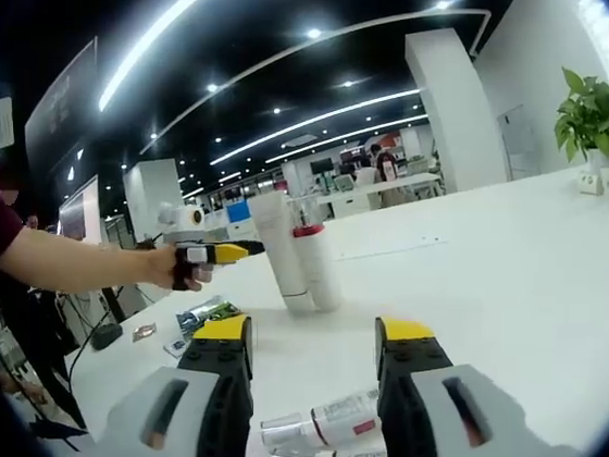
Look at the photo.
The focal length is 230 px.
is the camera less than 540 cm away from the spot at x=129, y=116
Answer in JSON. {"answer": true}
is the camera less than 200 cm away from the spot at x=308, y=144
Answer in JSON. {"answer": false}
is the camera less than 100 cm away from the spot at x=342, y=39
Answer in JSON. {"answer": false}
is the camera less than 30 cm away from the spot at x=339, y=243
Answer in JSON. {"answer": false}
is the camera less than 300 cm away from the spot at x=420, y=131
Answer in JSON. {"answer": false}
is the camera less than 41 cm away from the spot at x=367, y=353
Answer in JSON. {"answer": true}
